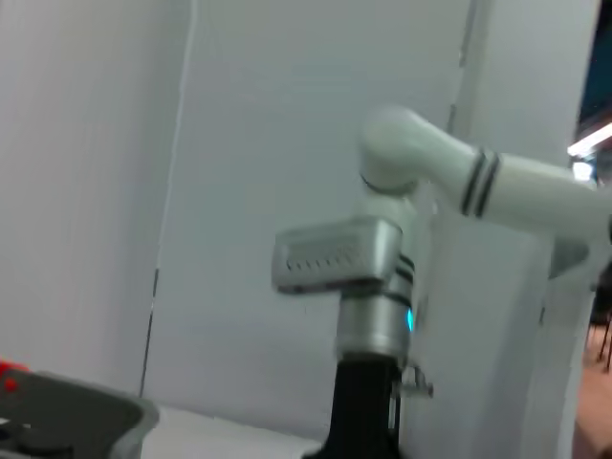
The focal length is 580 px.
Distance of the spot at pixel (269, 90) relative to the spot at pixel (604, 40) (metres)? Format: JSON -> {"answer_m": 2.982}
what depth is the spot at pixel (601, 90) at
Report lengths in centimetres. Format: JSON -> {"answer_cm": 316.9}
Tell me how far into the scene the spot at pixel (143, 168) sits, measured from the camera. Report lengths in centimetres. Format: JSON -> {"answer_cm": 80.4}
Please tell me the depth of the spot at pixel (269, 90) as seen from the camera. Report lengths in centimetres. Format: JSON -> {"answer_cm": 84.7}
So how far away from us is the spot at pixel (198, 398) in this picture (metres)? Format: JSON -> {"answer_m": 0.877}
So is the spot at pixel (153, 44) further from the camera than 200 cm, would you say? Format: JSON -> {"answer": false}
